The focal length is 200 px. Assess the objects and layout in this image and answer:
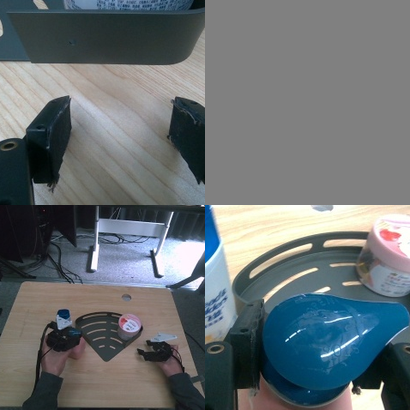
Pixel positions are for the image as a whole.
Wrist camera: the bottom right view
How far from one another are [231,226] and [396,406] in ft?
1.187

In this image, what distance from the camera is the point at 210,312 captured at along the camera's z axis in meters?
0.116

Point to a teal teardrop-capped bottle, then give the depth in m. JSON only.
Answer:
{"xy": [332, 337], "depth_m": 0.073}

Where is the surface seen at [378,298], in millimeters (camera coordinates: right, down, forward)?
(100, -13, 297)

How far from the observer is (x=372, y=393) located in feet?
0.713

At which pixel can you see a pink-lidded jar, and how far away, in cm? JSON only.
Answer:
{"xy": [405, 251], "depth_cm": 25.1}

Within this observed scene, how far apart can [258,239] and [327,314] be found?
0.293 meters

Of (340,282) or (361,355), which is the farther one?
(340,282)

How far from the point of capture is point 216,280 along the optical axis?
0.104m

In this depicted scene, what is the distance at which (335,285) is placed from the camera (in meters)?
0.297

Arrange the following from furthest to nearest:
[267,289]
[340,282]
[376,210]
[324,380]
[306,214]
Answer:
[376,210] > [306,214] > [340,282] > [267,289] > [324,380]

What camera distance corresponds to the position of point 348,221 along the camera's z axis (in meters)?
0.403

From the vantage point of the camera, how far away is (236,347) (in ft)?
0.241

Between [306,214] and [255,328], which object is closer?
[255,328]

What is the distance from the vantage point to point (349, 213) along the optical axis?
1.384 ft

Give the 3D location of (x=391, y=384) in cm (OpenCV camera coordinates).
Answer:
(3.0, 2.8, 7.5)

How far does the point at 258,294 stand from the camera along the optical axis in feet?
0.862

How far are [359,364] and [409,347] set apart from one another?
0.064 feet

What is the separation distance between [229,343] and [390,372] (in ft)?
0.198

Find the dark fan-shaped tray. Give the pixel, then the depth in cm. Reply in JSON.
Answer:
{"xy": [290, 269], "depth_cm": 29.9}
